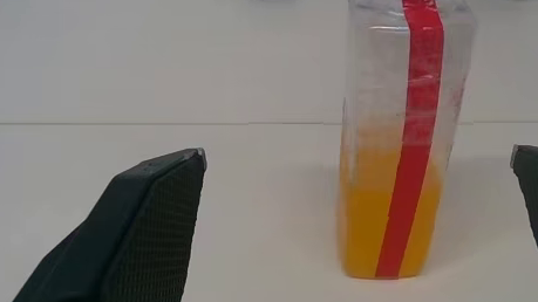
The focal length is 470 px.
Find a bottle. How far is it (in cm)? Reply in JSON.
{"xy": [406, 100], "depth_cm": 16.0}
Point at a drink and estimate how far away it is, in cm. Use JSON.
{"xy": [394, 217], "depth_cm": 18.8}
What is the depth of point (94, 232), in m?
0.066
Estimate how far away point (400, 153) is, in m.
0.172
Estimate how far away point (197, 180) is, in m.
0.099
